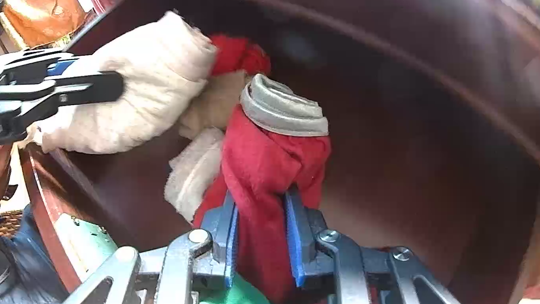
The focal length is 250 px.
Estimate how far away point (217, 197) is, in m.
0.112
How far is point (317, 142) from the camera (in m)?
0.111
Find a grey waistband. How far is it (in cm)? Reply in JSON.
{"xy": [269, 102], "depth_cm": 11.0}
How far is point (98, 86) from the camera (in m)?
0.115
